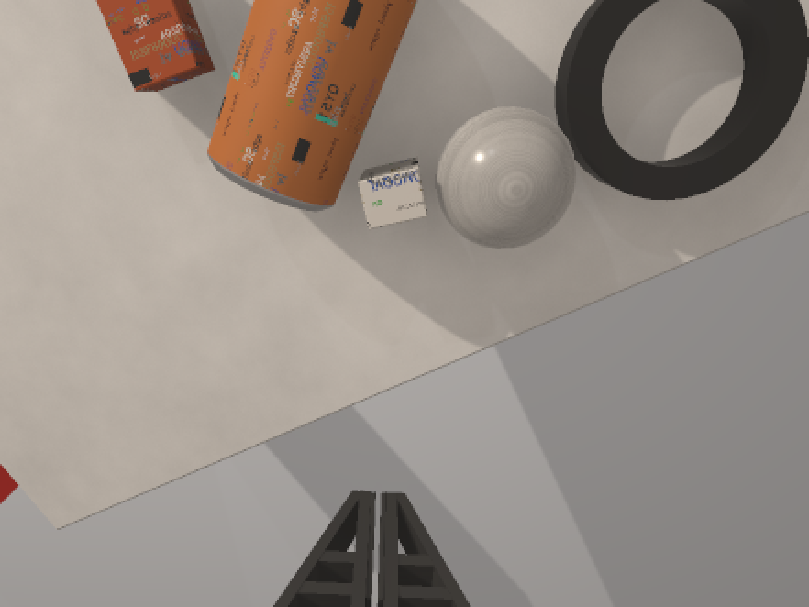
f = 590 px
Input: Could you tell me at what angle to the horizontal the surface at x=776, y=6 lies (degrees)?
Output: roughly 0°
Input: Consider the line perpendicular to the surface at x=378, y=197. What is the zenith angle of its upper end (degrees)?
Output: roughly 0°
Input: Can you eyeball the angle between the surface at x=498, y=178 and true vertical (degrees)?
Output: roughly 74°
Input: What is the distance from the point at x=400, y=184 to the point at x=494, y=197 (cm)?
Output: roughly 4.4 cm
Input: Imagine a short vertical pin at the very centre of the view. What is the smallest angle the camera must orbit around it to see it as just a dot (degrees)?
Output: roughly 19°
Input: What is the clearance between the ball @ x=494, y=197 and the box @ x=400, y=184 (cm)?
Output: roughly 0.6 cm
